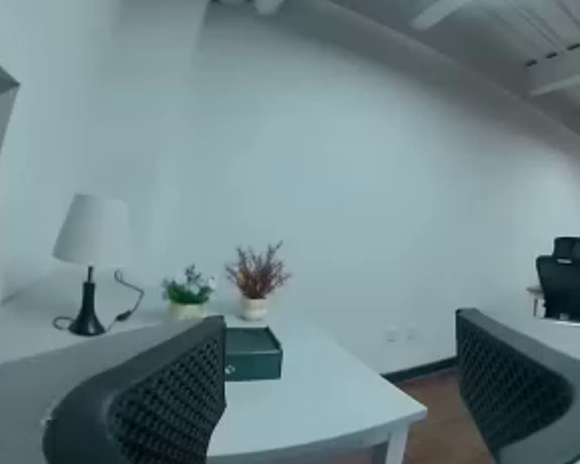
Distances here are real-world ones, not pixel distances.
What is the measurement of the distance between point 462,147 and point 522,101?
113.1 cm

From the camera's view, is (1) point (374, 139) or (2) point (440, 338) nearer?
(1) point (374, 139)

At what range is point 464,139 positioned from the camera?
2.114m

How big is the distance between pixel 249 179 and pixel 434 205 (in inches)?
52.94

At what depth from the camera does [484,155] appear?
2.204 meters

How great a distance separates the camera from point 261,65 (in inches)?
62.49

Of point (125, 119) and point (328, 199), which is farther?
point (328, 199)

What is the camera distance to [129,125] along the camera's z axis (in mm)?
1234

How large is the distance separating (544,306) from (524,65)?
7.914 feet

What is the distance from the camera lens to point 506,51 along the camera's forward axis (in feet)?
6.833

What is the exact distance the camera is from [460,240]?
7.133ft

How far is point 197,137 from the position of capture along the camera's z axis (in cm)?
153.7

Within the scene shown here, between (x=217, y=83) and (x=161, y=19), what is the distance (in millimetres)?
451

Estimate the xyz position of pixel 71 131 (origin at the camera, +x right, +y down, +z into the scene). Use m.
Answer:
(-0.884, -0.350, 1.052)

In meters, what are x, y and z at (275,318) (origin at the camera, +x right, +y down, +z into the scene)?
(-0.055, 0.322, 1.157)

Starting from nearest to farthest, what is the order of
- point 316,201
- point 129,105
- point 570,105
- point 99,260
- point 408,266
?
point 99,260, point 129,105, point 316,201, point 408,266, point 570,105

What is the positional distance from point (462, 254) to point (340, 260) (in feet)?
3.586

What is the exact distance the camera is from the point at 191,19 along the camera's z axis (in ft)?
4.117

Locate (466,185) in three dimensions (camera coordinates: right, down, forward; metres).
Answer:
(1.405, -0.322, 2.153)

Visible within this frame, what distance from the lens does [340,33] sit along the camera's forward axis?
170.6 centimetres

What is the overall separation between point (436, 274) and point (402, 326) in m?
0.457

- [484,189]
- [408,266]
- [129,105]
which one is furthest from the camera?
[484,189]

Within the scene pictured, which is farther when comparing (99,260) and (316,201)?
(316,201)
